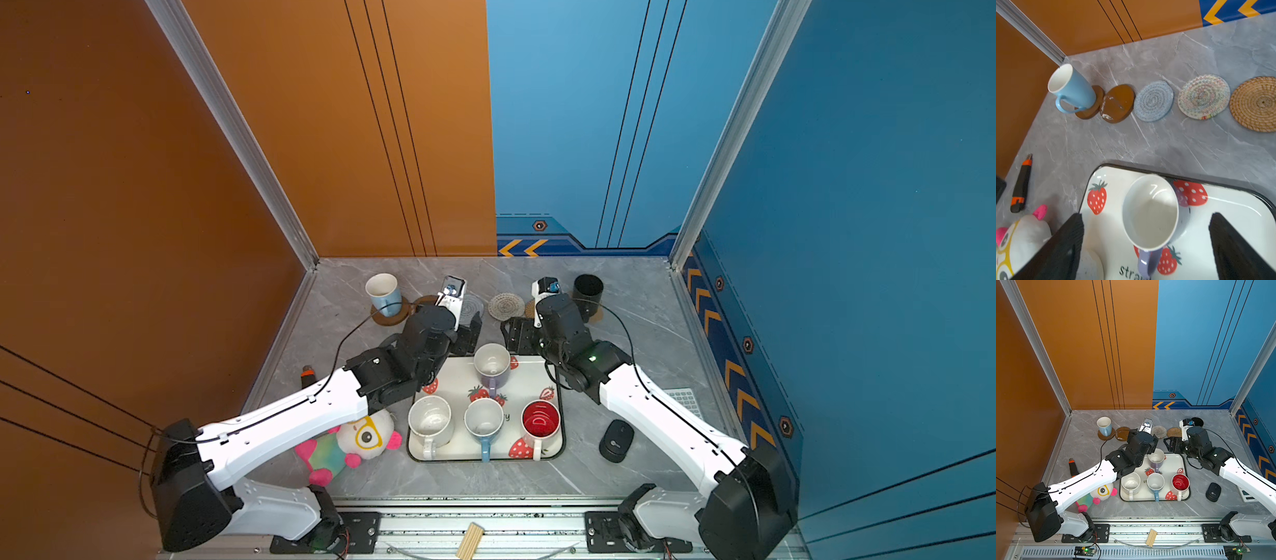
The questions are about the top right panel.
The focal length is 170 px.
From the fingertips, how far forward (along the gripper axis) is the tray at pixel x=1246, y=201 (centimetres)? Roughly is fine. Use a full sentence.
Counting only the direction the gripper points, the tray at pixel x=1246, y=201 is ahead of the jaw tips by 11 cm.
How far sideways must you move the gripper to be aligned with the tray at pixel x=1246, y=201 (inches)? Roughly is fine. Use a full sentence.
The off-center distance of the tray at pixel x=1246, y=201 from the gripper centerline is 6 in to the right.
